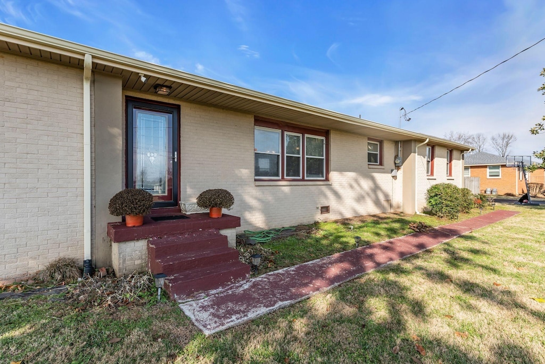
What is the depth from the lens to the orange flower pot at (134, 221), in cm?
377.1
